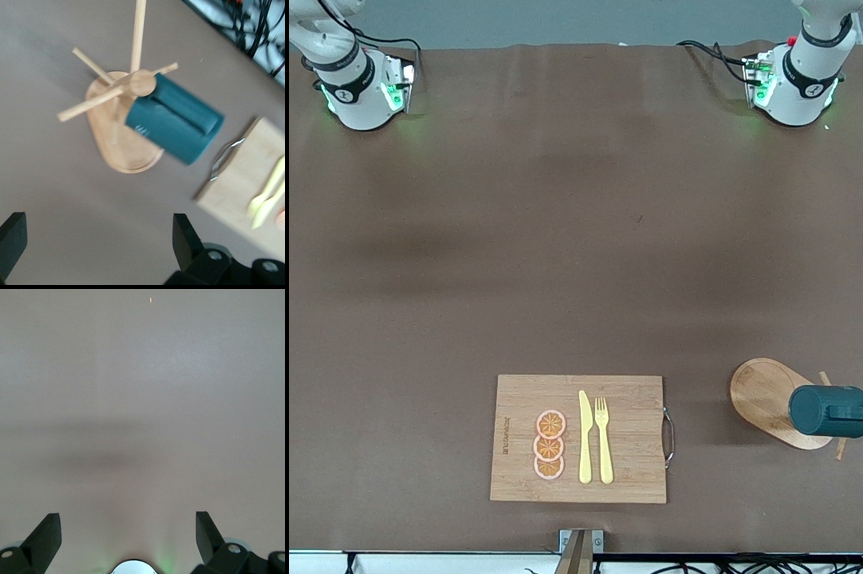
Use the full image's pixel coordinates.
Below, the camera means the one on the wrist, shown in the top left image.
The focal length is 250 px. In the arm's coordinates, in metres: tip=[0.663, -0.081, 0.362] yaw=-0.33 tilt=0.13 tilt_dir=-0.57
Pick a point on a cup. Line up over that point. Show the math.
Cup: at (174, 125)
Going straight down, the gripper lands at: (89, 143)
Error right in the picture ≈ 0.089 m
Error up in the picture ≈ 0.057 m
Picture right, in the arm's axes = (cos(yaw), sin(yaw)) = (cos(-0.33), sin(-0.33)) = (0.946, -0.324)
Picture up, in the arm's axes = (-sin(yaw), cos(yaw)) = (0.324, 0.946)
Move = error right × picture right + error up × picture up = 0.089 × (0.946, -0.324) + 0.057 × (0.324, 0.946) = (0.103, 0.025) m
Goal = tip + move = (0.663, -0.081) + (0.103, 0.025) = (0.766, -0.056) m
Length of the move = √(0.103² + 0.025²) = 0.106 m
Lined up to begin with (within 0.02 m)? 0.106 ≥ 0.02, so no
